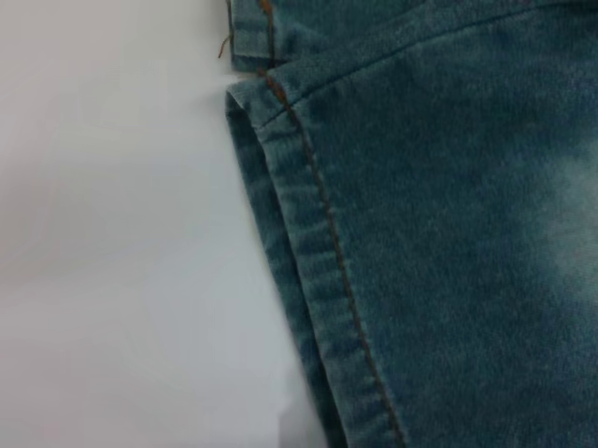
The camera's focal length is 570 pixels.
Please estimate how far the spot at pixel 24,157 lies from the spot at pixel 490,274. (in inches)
6.4 in
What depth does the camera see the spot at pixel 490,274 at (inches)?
7.1 in
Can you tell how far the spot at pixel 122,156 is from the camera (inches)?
7.8 in
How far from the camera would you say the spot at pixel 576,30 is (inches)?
7.3 in
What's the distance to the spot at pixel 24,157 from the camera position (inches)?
7.9 in
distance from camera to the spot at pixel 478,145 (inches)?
7.3 in
